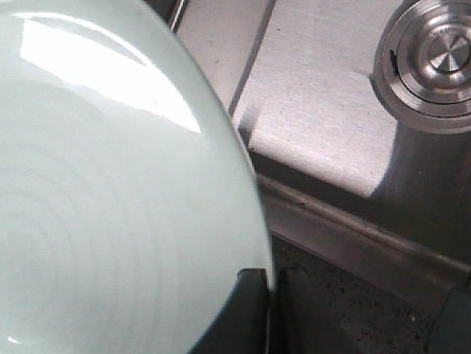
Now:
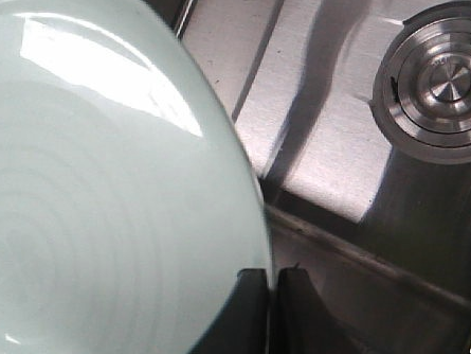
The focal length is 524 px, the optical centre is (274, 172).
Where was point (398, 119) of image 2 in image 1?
[398, 91]
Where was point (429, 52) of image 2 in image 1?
[427, 24]
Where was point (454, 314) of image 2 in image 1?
[459, 280]
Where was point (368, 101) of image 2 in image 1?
[368, 75]
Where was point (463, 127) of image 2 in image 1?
[461, 97]
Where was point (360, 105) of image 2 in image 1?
[360, 79]
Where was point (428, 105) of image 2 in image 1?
[427, 77]
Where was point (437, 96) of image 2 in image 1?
[436, 68]
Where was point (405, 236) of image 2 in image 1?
[407, 207]
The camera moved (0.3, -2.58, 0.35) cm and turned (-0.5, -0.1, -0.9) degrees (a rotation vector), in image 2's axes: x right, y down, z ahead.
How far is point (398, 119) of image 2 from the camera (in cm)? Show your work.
Match in image 1: (398, 91)
Lens distortion: small
Corrected for the turn = (398, 91) rotated by (0.5, 0.1, 0.9) degrees = (400, 88)
Disparity in y = 88 - 119 = -31 px
Pixels from centre = 88 - 172 = -84 px
Depth = (focal length × move down - pixels from centre × move ahead) / disparity = (524 × (-2.58) - (-84) × 0.35) / (-31) = (-1351.92 - (-29.4)) / (-31) = -1322.52 / (-31) = 42.7 cm
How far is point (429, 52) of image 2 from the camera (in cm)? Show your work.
Match in image 1: (427, 24)
Lens distortion: small
Corrected for the turn = (427, 24) rotated by (0.5, 0.1, 0.9) degrees = (431, 21)
Disparity in y = 21 - 52 = -31 px
Pixels from centre = 21 - 172 = -151 px
Depth = (focal length × move down - pixels from centre × move ahead) / disparity = (524 × (-2.58) - (-151) × 0.35) / (-31) = (-1351.92 - (-52.85)) / (-31) = -1299.07 / (-31) = 41.9 cm
